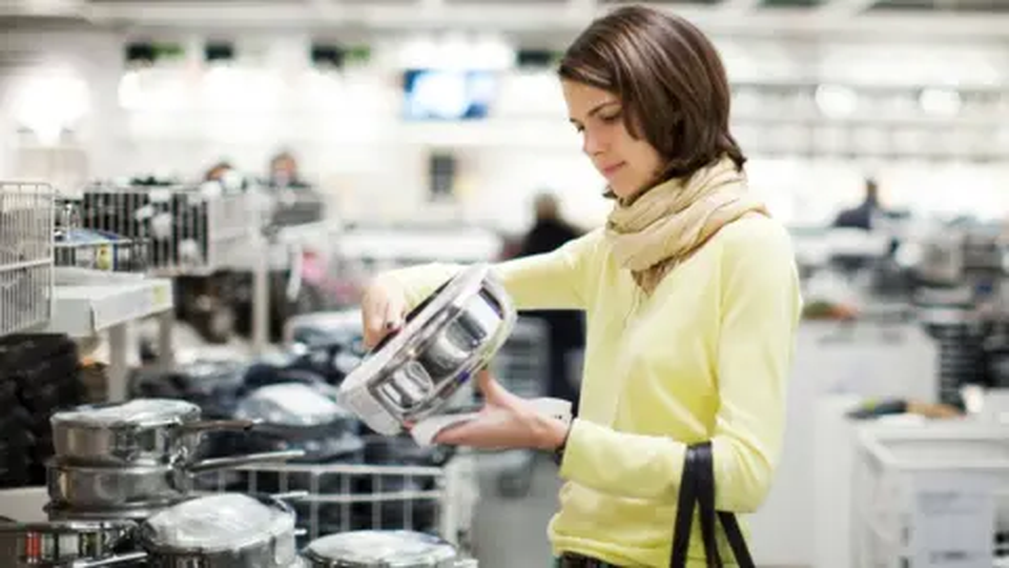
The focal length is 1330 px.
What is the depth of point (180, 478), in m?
1.967
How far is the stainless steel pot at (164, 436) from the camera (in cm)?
196.2
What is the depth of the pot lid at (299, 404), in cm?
264.6
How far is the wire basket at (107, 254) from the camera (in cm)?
252.1
